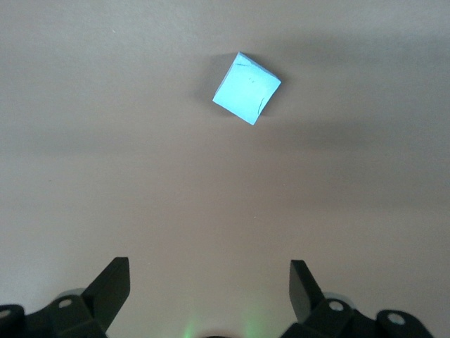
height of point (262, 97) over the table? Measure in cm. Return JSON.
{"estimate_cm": 5.5}

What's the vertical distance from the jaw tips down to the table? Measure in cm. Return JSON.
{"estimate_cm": 27.8}

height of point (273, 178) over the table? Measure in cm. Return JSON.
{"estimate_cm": 0.0}

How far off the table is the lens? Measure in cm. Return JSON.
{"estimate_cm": 39.7}

